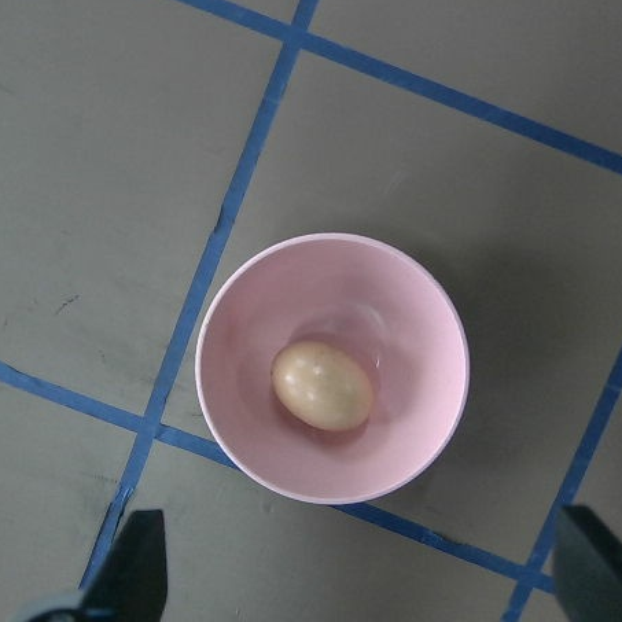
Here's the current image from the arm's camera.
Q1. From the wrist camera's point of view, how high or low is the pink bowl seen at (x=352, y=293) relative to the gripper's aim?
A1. Offset is 3.8 centimeters up.

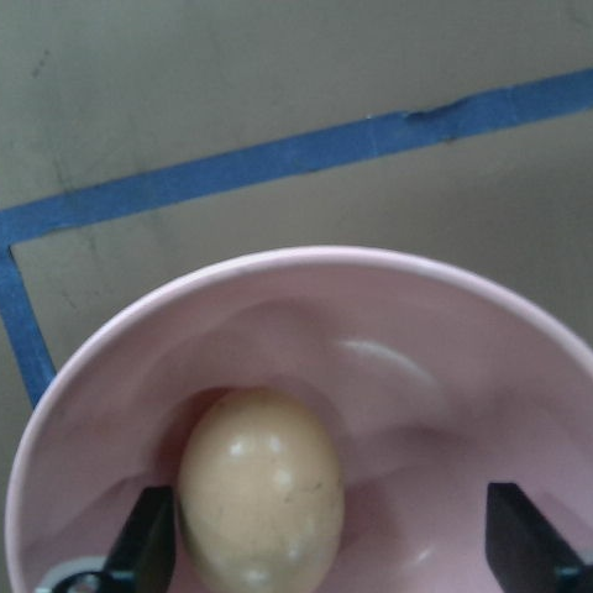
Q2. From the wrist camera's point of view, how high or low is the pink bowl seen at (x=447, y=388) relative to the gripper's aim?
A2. Offset is 3.5 centimeters up.

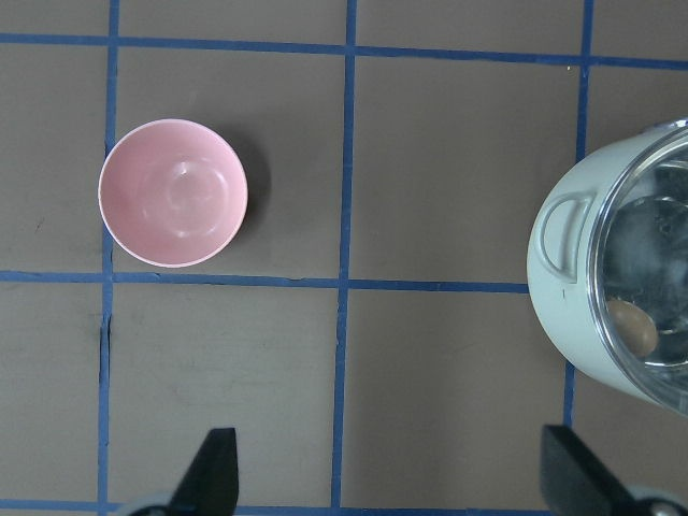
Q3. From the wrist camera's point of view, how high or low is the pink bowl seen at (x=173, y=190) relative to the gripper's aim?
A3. Offset is 9.0 centimeters up.

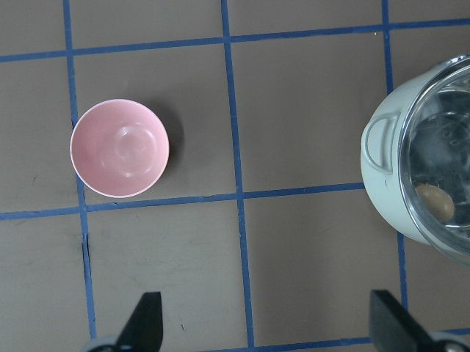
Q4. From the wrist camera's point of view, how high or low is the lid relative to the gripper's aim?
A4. Offset is 7.9 centimeters up.

